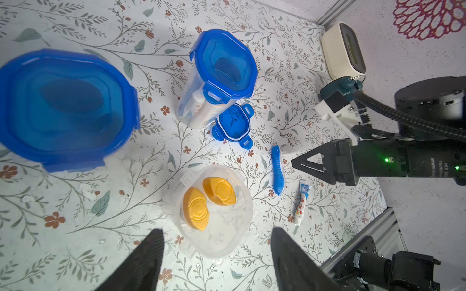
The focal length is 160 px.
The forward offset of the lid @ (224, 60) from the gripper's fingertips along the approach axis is 0.17 meters.
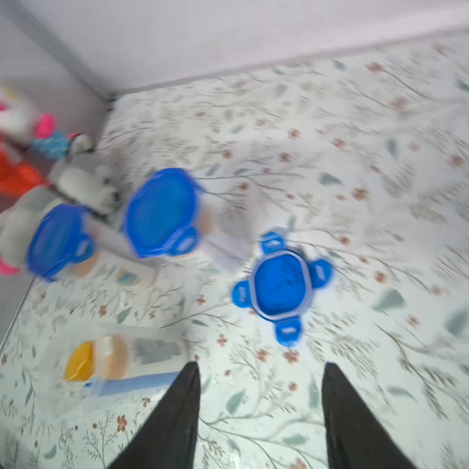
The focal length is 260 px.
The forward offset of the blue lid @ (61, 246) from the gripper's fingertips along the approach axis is 0.20 meters.
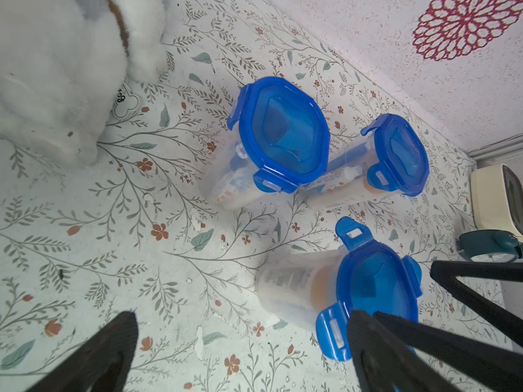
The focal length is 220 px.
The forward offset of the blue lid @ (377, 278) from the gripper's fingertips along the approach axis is 0.06 meters.
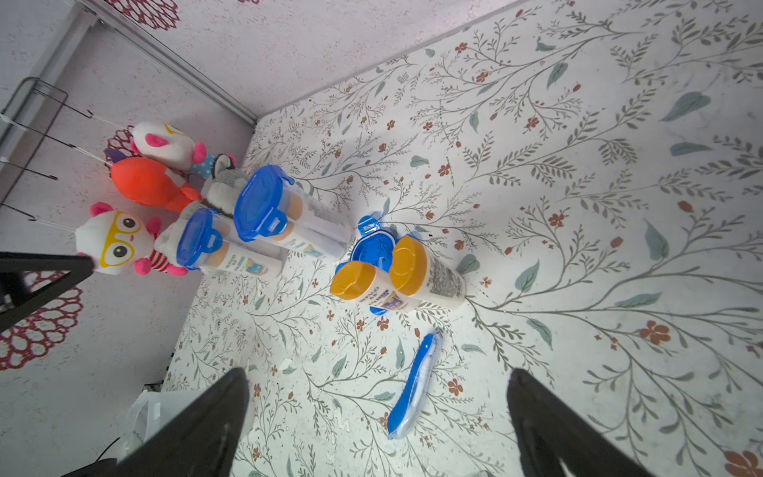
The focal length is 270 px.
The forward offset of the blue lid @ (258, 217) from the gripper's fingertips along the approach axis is 0.21 meters.
